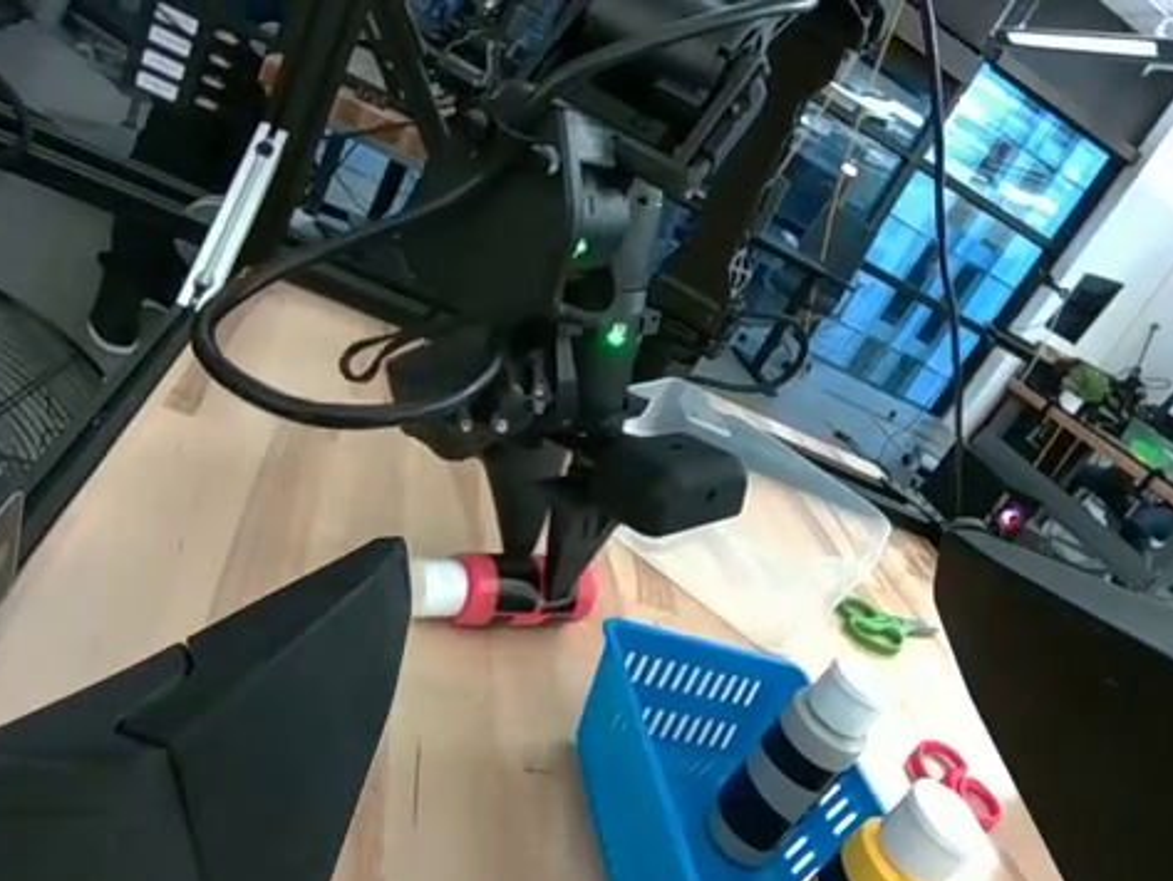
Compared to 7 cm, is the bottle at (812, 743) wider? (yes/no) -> no
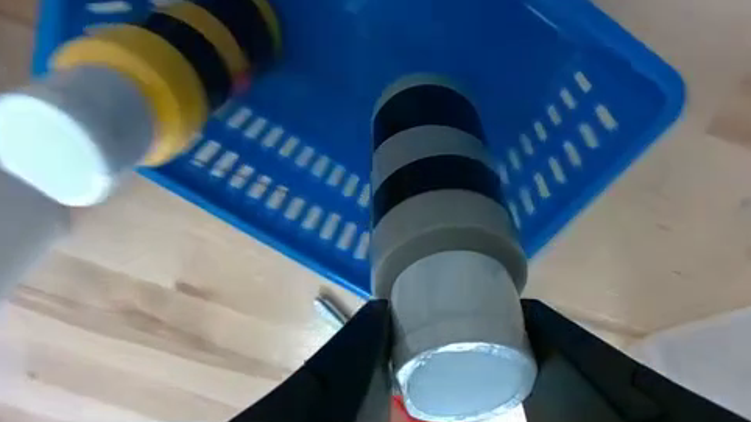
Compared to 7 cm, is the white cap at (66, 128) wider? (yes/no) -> no
